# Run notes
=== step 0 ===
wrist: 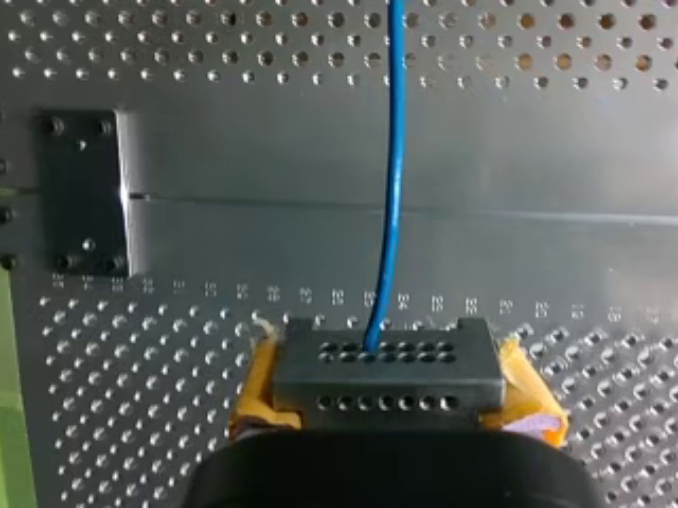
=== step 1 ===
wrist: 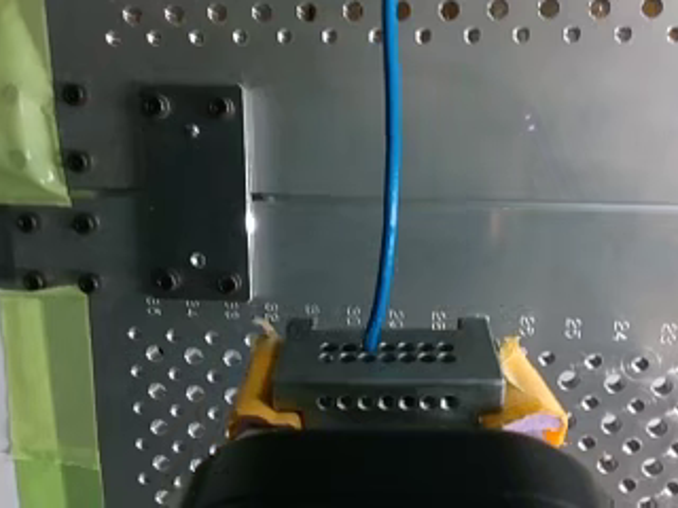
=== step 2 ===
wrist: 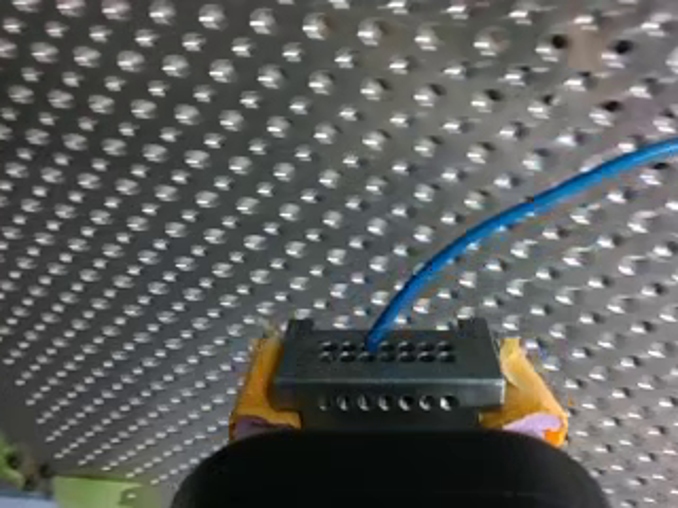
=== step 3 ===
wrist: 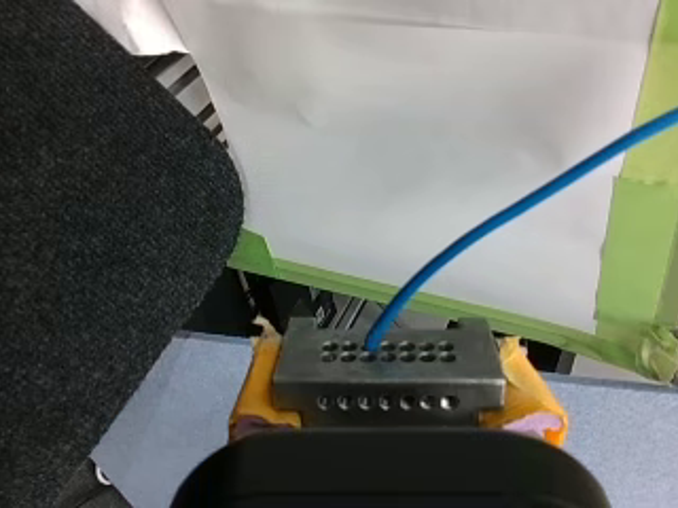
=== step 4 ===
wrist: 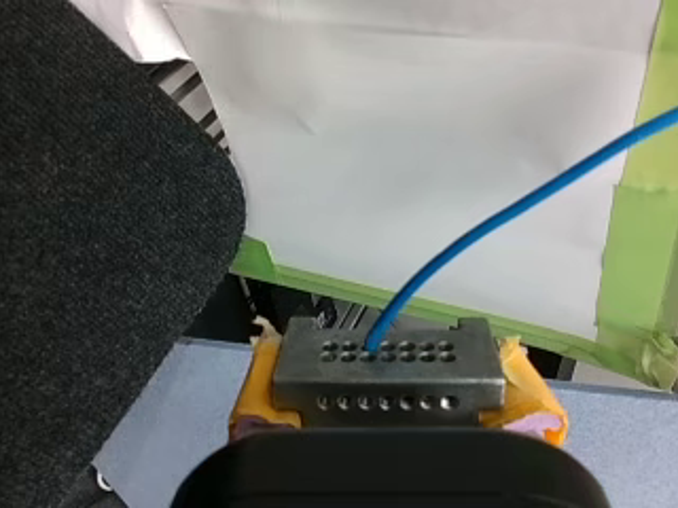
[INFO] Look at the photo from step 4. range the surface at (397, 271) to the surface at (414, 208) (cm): 7
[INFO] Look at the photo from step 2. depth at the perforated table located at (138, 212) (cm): 31
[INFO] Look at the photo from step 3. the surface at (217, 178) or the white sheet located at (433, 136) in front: white sheet located at (433, 136)
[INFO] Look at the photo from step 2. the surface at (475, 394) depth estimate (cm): 11
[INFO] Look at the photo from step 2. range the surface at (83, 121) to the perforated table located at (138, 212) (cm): 5
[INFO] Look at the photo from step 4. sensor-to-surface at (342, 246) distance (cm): 44
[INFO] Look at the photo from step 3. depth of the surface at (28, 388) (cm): 35
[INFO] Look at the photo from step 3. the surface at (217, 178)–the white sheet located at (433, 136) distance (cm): 16
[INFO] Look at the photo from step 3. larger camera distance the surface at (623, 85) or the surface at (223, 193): surface at (223, 193)
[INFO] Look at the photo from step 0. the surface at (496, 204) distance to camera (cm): 35
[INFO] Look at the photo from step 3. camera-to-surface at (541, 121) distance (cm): 29
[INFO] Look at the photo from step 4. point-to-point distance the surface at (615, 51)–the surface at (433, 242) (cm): 16
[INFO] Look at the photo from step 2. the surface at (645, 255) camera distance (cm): 24
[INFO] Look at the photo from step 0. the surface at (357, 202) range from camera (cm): 37
